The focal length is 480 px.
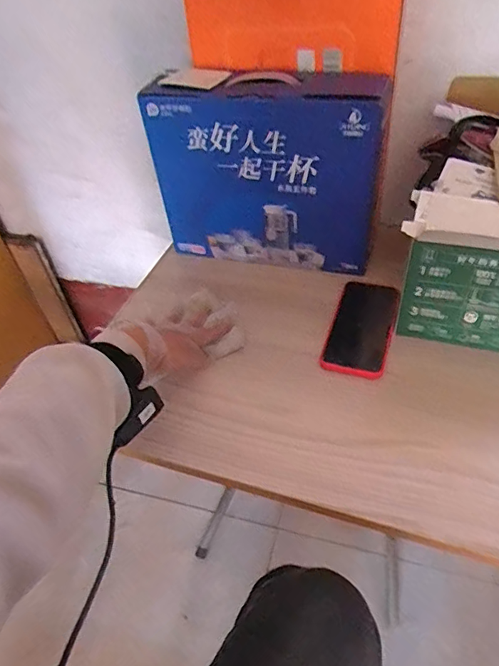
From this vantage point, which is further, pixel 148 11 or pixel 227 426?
pixel 148 11

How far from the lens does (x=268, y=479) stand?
1.634 ft

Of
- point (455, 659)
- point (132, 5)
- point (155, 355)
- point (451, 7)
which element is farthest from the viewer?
point (132, 5)

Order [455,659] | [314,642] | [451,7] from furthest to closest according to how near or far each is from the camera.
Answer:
[455,659] → [451,7] → [314,642]

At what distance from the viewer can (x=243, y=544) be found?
880mm

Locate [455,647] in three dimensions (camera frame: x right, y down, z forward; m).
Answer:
(0.318, 0.487, 0.744)

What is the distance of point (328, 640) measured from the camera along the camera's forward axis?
1.353 ft

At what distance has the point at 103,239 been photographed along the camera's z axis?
1.096m

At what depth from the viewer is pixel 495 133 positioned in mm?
521

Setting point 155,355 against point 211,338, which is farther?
point 211,338

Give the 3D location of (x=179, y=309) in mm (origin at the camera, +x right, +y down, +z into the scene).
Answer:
(-93, -31, 638)

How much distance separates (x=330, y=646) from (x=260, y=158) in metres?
0.517

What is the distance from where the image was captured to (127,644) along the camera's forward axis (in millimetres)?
795

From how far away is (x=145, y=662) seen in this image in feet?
2.595

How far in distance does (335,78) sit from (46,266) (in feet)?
2.504

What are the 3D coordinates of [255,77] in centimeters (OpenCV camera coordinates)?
(0.8, -31.7, 59.5)

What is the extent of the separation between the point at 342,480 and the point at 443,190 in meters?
0.328

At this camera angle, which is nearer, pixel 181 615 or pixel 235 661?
pixel 235 661

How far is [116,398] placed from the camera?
41.6 cm

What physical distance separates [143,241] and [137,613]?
0.746 m

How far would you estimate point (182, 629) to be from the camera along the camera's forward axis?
0.816m

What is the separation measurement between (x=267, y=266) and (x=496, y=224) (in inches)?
12.78
